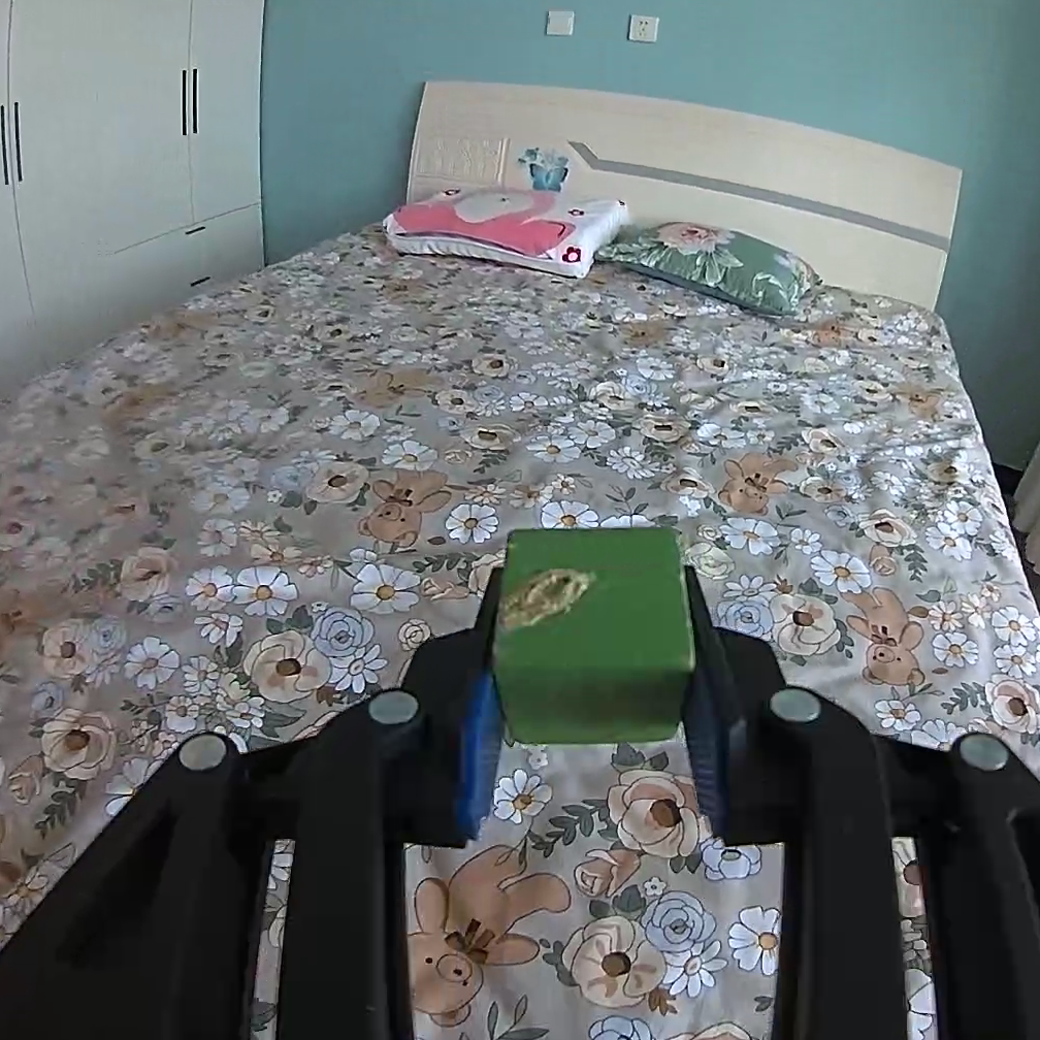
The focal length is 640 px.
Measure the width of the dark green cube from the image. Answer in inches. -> Approximately 1.1 inches.
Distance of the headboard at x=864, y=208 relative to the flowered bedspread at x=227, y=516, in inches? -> Approximately 69.2 inches.
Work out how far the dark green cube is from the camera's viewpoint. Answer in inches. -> Approximately 3.6 inches.
